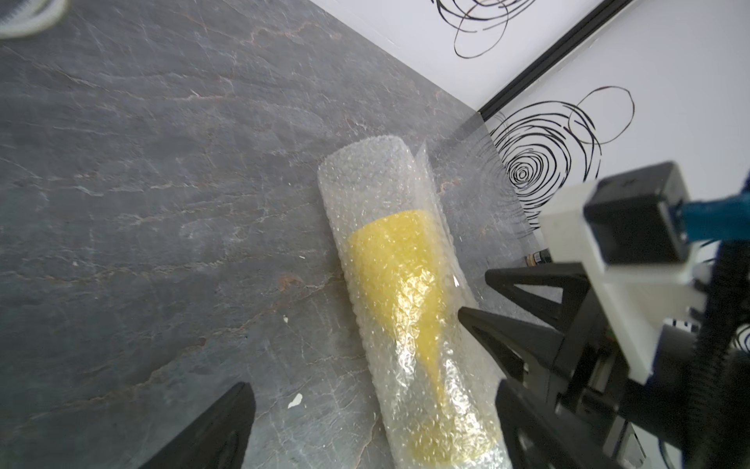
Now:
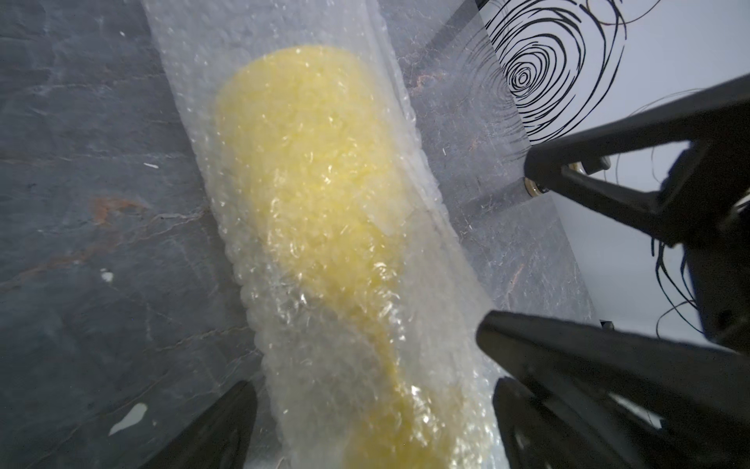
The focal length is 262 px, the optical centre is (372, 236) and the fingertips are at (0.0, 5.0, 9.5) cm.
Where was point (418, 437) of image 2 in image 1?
[459, 426]
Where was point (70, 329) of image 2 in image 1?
[272, 346]
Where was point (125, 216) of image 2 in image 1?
[292, 286]
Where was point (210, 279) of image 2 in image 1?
[328, 325]
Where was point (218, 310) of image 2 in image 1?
[332, 344]
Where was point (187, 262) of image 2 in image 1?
[318, 314]
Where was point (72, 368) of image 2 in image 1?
[274, 368]
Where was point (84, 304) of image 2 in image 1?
[277, 333]
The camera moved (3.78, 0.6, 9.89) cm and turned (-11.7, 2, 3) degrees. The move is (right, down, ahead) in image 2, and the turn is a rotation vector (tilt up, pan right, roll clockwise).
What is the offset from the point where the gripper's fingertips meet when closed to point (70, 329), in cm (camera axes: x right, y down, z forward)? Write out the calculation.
Match in image 1: (272, 346)
Lens distortion: small
Without the rotation = (272, 346) rotated by (11.7, -2, -3) degrees = (272, 293)
Parallax in x = 272 - 70 = 202 px
Pixels from centre = 272 - 372 = -100 px
Depth = (focal length * move right - pixels from centre * move ahead) / parallax = (262 * 3.78 - (-100) * 9.89) / 202 = (990.36 - (-989)) / 202 = 1979.36 / 202 = 9.8 cm
Right of the camera: about -11.3 cm
Down from the camera: about 3.3 cm
Offset = (right, down, depth) - fingertips = (-11.3, 3.3, 9.8) - (0.0, 5.0, 9.5) = (-11.3, -1.7, 0.3) cm
Would the fingertips close on that exact spot? no
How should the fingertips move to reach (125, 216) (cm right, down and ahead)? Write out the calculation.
Match in image 1: (292, 286)
Lens distortion: small
Without the rotation = (292, 286) rotated by (11.7, -2, -3) degrees = (285, 236)
Parallax in x = 285 - 125 = 160 px
Pixels from centre = 285 - 372 = -87 px
Depth = (focal length * move right - pixels from centre * move ahead) / parallax = (262 * 3.78 - (-87) * 9.89) / 160 = (990.36 - (-860.43)) / 160 = 1850.79 / 160 = 11.6 cm
Right of the camera = (x - centre x) * depth / focal length = (125 - 372) * 11.6 / 262 = -10.9 cm
Down from the camera = (y - centre y) * depth / focal length = (216 - 236) * 11.6 / 262 = -0.9 cm
Offset = (right, down, depth) - fingertips = (-10.9, -0.9, 11.6) - (0.0, 5.0, 9.5) = (-10.9, -5.9, 2.1) cm
Would the fingertips close on that exact spot? no
